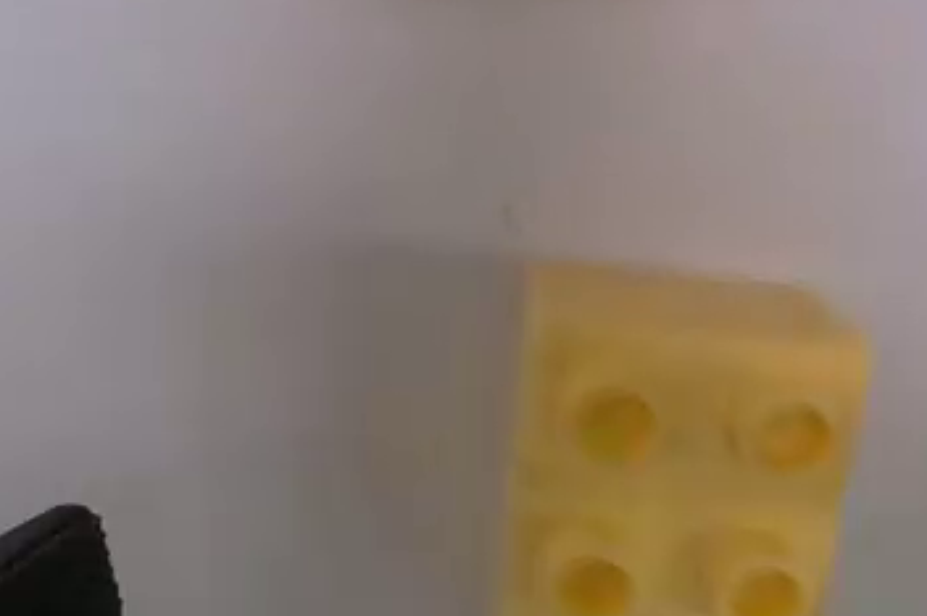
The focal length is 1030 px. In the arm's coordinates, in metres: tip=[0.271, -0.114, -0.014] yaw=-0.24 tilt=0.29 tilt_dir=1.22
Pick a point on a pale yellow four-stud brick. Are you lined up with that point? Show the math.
Pale yellow four-stud brick: at (675, 485)
Spot straight below the gripper: (609, 557)
Error right in the image ≈ 0.006 m
Error up in the image ≈ 0.007 m
Image right, in the arm's axes = (cos(yaw), sin(yaw)) = (cos(-0.24), sin(-0.24)) = (0.971, -0.238)
Image up, in the arm's axes = (-sin(yaw), cos(yaw)) = (0.238, 0.971)
Move = error right * image right + error up * image up = 0.006 * (0.971, -0.238) + 0.007 * (0.238, 0.971) = (0.007, 0.005) m
New position = tip + move = (0.271, -0.114) + (0.007, 0.005) = (0.278, -0.109) m
Distance to move = sqrt(0.007^2 + 0.005^2) = 0.009 m
Lined up (within 0.02 m)? 0.009 < 0.02, so yes
